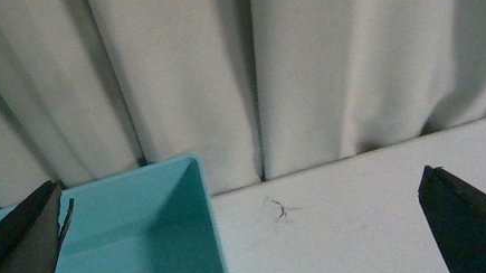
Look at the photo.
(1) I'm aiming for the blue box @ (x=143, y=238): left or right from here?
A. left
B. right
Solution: A
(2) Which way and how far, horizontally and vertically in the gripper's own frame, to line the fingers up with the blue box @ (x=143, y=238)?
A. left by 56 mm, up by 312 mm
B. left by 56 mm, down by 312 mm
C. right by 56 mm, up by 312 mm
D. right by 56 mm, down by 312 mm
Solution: B
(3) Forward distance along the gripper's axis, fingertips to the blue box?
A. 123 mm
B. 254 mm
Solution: B
